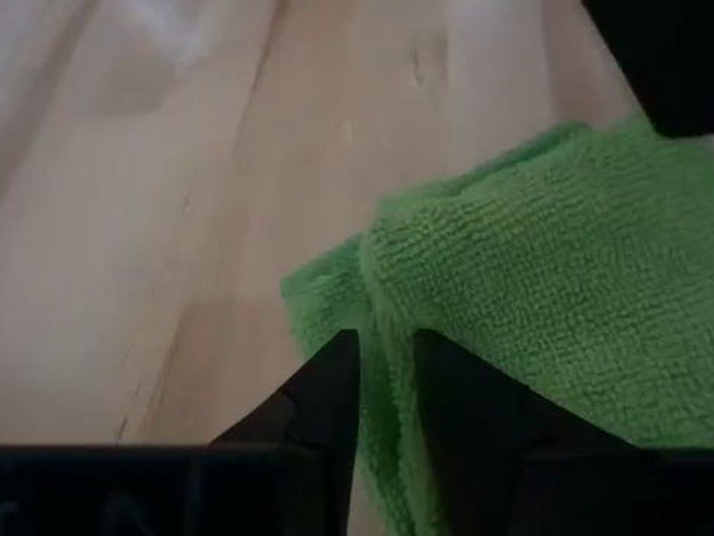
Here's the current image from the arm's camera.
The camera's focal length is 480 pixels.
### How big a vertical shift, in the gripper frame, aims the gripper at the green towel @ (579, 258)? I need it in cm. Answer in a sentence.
Aligning the fingers with the green towel @ (579, 258), as seen in the wrist camera, takes a vertical move of 1.8cm up.

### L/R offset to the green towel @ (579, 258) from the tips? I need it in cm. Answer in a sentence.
In the left-right direction, the green towel @ (579, 258) is displaced from the claw by 4.7cm to the right.

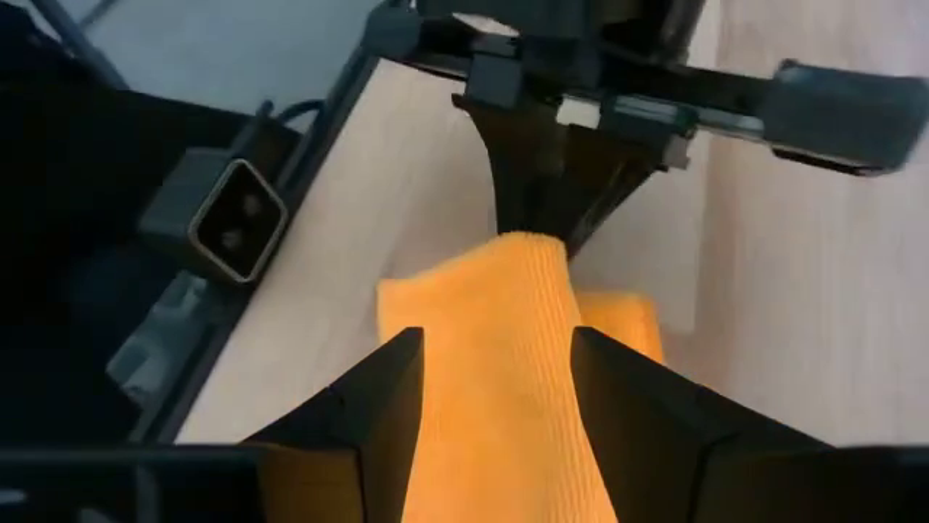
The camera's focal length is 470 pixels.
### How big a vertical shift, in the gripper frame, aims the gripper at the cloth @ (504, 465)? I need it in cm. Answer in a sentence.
Aligning the fingers with the cloth @ (504, 465), as seen in the wrist camera, takes a vertical move of 6.2cm down.

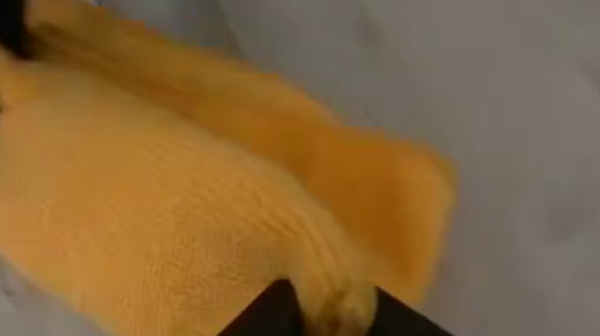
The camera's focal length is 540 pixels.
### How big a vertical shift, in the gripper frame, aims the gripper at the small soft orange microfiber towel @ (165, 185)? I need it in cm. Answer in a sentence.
Aligning the fingers with the small soft orange microfiber towel @ (165, 185), as seen in the wrist camera, takes a vertical move of 2.0cm up.

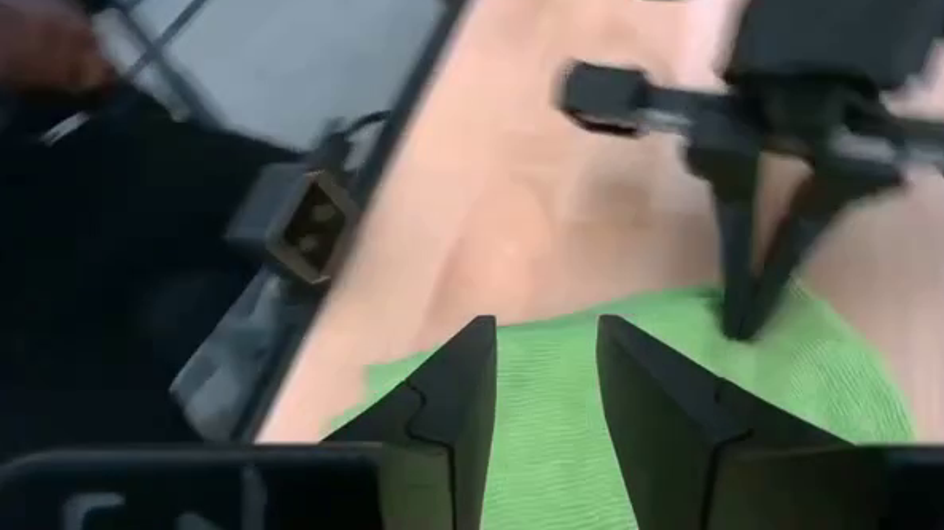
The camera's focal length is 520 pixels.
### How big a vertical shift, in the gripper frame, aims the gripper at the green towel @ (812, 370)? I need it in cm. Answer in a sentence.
Aligning the fingers with the green towel @ (812, 370), as seen in the wrist camera, takes a vertical move of 6.5cm down.

